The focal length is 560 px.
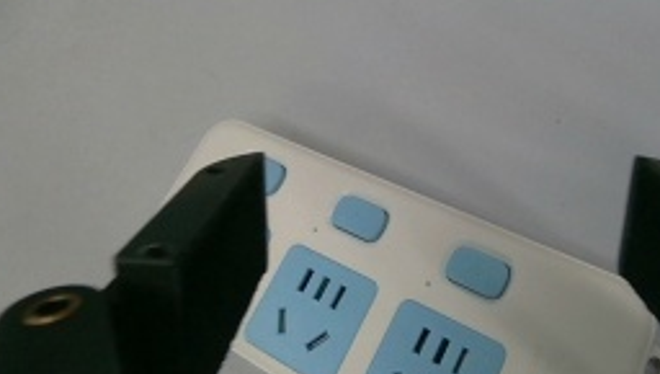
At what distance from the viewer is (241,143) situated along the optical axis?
21.0 centimetres

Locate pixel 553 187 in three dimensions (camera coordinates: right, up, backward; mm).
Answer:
(79, 0, -191)

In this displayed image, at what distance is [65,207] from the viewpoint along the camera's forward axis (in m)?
0.27

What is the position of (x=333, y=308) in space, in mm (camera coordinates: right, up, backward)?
(2, -37, -175)

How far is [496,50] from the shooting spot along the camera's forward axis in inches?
8.58

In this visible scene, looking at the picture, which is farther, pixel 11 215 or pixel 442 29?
pixel 11 215

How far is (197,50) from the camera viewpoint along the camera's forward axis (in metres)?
0.28

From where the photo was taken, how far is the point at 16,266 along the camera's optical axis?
267mm

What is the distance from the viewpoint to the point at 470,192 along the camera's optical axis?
0.661 feet

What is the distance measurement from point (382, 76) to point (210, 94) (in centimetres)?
8.3

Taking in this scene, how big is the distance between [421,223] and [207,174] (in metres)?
0.10

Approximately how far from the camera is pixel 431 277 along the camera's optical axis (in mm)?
167

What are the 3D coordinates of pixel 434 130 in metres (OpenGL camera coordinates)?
(0.041, 0.022, -0.216)

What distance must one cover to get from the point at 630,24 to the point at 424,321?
5.46 inches

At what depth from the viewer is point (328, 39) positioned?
0.819 feet

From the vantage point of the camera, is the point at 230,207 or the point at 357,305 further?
the point at 357,305

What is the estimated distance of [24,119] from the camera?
0.30 metres

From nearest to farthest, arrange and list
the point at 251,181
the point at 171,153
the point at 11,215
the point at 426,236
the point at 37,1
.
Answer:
the point at 251,181
the point at 426,236
the point at 171,153
the point at 11,215
the point at 37,1

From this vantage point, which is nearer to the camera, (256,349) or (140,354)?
(140,354)

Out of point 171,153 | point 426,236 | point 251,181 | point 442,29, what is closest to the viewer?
point 251,181

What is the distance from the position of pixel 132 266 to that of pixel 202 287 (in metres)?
0.01

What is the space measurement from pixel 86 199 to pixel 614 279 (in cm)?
22.2

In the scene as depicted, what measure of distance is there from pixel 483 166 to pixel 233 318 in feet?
0.45
